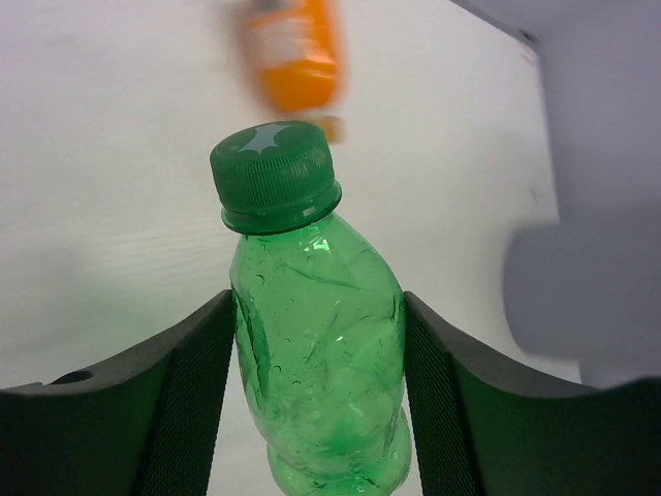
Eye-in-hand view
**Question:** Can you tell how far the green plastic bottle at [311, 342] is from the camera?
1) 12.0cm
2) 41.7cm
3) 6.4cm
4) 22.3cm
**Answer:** 1

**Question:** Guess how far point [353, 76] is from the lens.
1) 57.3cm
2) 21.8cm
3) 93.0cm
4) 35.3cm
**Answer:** 4

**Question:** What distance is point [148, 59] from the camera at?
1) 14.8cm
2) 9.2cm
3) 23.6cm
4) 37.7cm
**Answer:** 3

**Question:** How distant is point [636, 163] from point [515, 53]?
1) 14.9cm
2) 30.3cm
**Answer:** 2

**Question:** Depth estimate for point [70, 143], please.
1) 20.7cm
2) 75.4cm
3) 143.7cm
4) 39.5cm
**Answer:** 1

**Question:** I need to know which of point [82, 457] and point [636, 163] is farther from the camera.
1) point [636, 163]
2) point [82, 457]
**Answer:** 1

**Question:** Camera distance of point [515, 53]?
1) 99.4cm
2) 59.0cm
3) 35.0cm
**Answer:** 2

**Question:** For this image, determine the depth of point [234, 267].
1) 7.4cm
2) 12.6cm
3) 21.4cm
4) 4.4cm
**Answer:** 2

